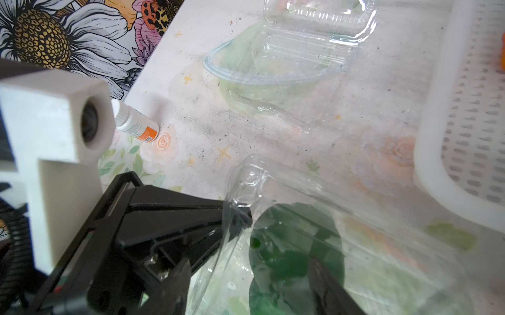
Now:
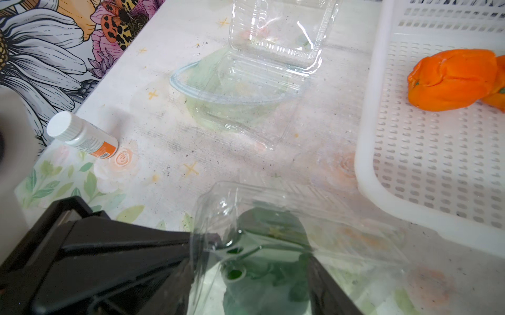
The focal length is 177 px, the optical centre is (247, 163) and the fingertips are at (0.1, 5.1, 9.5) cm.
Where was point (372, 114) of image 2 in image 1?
[446, 87]
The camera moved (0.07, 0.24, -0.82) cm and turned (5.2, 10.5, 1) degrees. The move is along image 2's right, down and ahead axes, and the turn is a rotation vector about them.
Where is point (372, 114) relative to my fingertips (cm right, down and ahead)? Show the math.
Match in image 1: (446, 87)
Lens distortion: small
Without the rotation = (446, 87) rotated by (-5.2, -10.5, -1) degrees = (379, 113)
Shift in x = 379 − 372 = 7 px, too small to triangulate
Estimated depth ≈ 15.8 cm
Right of the camera ≈ 11.2 cm
Down from the camera ≈ -4.2 cm
From the fingertips = (right, down, depth) − fingertips = (11.2, -4.2, 15.8) − (0.1, 5.1, 9.5) = (11.1, -9.3, 6.3) cm
Would the fingertips close on that exact spot? no
